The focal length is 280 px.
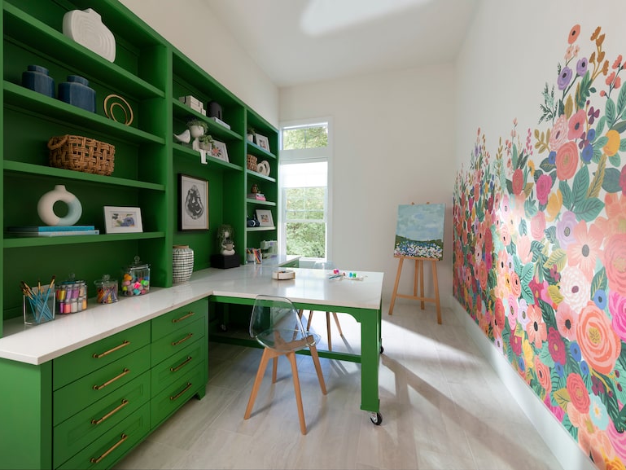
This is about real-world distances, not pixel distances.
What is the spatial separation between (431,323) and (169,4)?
4.06 metres

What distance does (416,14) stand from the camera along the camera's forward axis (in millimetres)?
2953

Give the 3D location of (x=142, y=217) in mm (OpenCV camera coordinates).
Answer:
(-1251, -127, 2074)

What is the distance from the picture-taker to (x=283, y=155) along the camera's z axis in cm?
457

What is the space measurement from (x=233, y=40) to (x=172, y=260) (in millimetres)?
2697

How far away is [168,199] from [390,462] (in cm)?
206

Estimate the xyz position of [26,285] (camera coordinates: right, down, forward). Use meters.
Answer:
(-1.33, 0.23, 1.30)

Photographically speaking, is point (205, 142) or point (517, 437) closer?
point (517, 437)

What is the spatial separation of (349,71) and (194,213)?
3060 mm

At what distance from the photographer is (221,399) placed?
1915 millimetres

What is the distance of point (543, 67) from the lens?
1.68 m

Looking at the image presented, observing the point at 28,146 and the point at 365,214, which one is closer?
the point at 28,146

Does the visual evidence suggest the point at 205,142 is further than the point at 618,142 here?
Yes

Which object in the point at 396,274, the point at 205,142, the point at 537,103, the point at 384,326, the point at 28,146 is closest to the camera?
the point at 28,146

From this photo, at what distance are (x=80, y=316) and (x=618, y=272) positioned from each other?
2363 mm

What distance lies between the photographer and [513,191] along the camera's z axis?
206cm

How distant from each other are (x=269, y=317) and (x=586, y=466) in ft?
5.73

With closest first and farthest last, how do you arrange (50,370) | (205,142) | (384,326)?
(50,370) < (205,142) < (384,326)

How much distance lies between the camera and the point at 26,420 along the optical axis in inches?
39.9

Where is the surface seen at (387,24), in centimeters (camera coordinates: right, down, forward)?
(81, -228, 310)

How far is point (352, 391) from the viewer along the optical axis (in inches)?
81.1

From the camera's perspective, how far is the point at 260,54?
3642 millimetres

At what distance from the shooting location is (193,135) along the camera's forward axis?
7.82 feet
